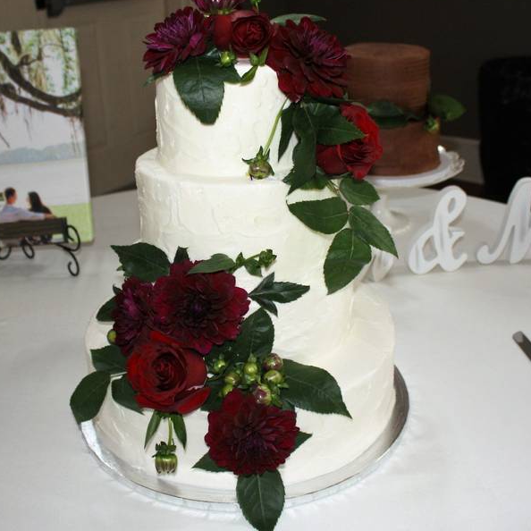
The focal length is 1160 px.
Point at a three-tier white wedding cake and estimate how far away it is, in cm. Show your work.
Location: (236, 223)
Edges: (172, 77), (315, 477)
Size in pixels = sqrt((315 - 172)**2 + (477 - 77)**2) = 425 px
Real size ~ 43.3 cm
Depth = focal length * real size / size in pixels = 1160 * 43.3 / 425 = 118.2 cm
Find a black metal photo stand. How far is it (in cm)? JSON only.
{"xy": [11, 240], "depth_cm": 163.0}
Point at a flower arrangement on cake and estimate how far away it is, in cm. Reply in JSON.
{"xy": [299, 113], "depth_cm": 115.9}
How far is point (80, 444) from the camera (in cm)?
123.2
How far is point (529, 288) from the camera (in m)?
1.532
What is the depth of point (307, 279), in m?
1.191
